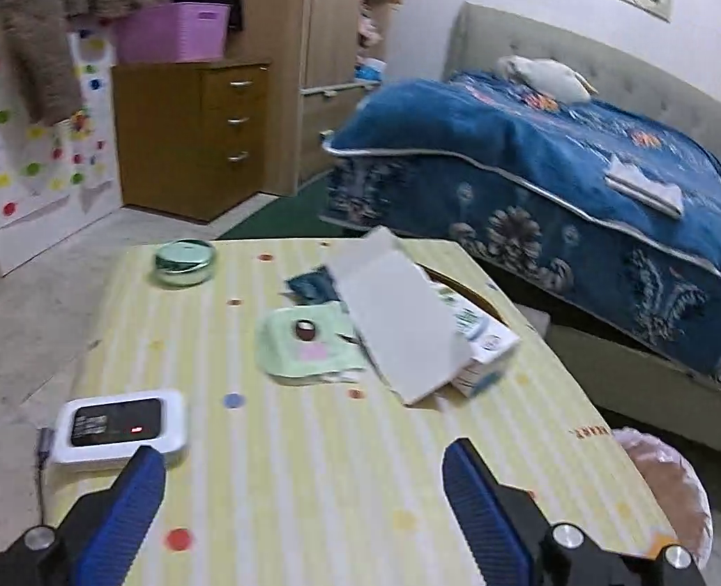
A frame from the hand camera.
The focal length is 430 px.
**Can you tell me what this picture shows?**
It shows a bedroom with a yellow and white striped table holding a few small items, with a blue-covered bed and a brown drawer cabinet behind it.

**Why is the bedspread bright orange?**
It isn't orange; it's blue.

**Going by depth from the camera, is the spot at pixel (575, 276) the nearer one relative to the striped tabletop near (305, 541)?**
No.

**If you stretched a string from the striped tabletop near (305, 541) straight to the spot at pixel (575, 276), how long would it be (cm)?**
62.3 cm.

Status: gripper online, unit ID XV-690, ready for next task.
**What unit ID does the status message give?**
The unit ID is XV-690.

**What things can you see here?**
Bed, pillow, drawer cabinet, pink bin, striped table, white device with a dark screen, round green container, green cloth-like item, white card, small box, lined wastebasket.

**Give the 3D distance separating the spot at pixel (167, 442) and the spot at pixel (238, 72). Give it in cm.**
143.6 cm.

